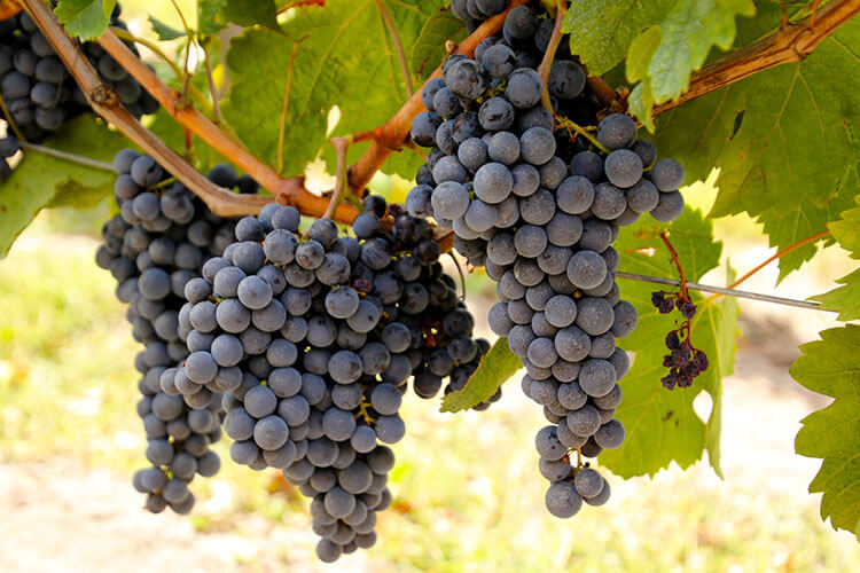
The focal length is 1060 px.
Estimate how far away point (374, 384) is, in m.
0.448
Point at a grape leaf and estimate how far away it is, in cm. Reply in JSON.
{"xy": [641, 385], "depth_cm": 51.8}
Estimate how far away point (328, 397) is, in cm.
43.5
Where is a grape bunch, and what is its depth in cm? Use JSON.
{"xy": [323, 352], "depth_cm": 43.3}
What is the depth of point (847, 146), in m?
0.444
